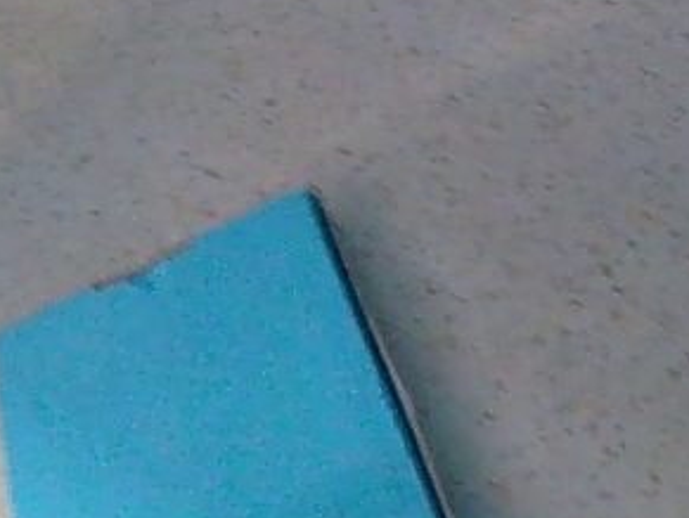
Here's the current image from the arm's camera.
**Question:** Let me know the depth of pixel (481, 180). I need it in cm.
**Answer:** 33.7 cm

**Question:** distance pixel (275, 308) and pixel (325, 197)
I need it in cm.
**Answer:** 6.3 cm

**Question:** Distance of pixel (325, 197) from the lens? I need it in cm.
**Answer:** 35.3 cm

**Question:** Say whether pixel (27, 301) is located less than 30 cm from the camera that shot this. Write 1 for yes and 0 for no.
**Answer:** 0

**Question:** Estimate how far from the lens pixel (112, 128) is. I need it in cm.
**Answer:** 40.1 cm

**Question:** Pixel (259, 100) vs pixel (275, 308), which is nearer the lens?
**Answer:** Pixel (275, 308)

